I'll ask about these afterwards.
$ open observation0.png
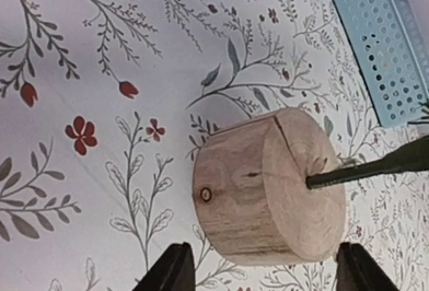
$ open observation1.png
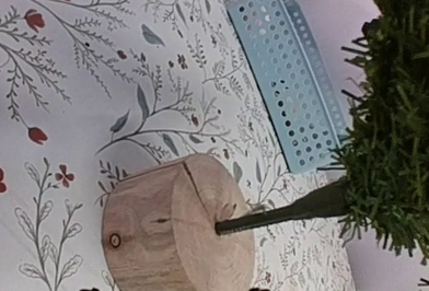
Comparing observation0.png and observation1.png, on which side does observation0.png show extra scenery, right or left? Left.
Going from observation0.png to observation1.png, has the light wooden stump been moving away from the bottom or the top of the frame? The top.
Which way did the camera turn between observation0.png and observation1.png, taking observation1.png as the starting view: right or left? Left.
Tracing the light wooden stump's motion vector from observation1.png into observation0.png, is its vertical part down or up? Up.
